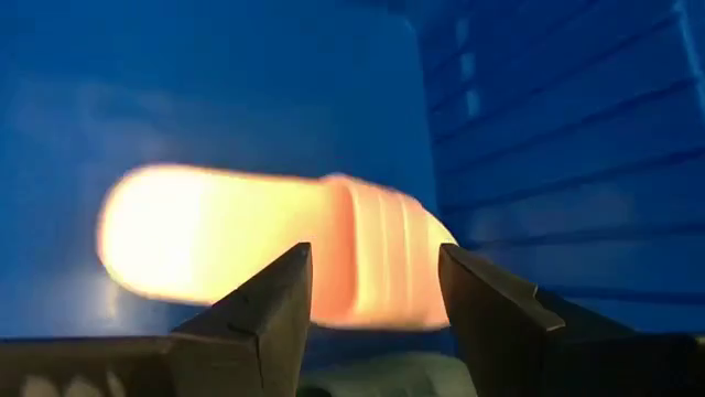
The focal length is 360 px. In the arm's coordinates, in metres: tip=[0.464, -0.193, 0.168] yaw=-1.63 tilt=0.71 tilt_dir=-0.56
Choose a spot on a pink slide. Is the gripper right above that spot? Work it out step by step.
Pink slide: at (264, 237)
Where the gripper would land: (283, 273)
Error right in the picture: about -0.017 m
Error up in the picture: about 0.021 m
Picture right, in the arm's axes = (cos(yaw), sin(yaw)) = (cos(-1.63), sin(-1.63)) = (-0.059, -0.998)
Picture up, in the arm's axes = (-sin(yaw), cos(yaw)) = (0.998, -0.059)
Move = error right * picture right + error up * picture up = -0.017 * (-0.059, -0.998) + 0.021 * (0.998, -0.059) = (0.022, 0.016) m
Goal = tip + move = (0.464, -0.193) + (0.022, 0.016) = (0.486, -0.177) m
Distance to move = sqrt(0.022^2 + 0.016^2) = 0.027 m
Lined up (within 0.02 m)? 0.027 >= 0.02, so no
